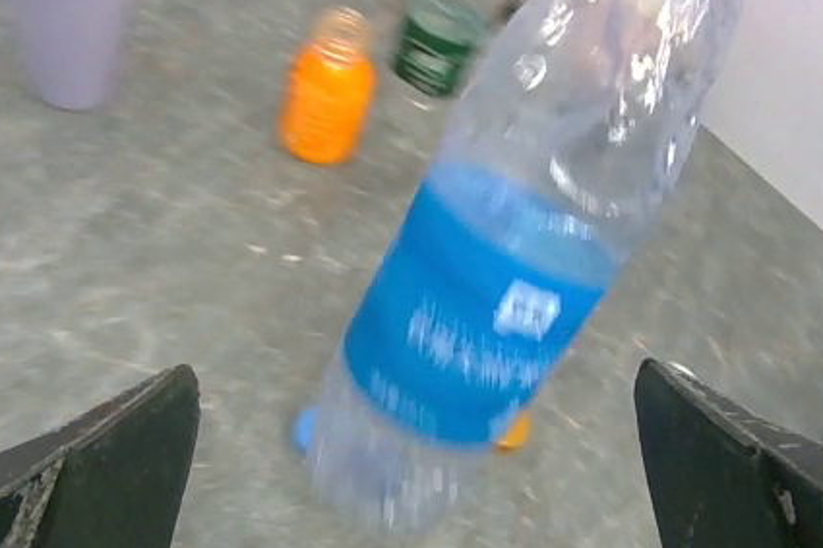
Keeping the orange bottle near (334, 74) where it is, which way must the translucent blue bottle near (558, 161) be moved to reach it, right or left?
left
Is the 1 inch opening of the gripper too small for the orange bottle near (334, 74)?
yes
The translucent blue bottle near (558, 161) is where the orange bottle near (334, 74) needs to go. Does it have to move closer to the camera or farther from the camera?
closer
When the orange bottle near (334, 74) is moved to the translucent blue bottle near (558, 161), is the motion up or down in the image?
down
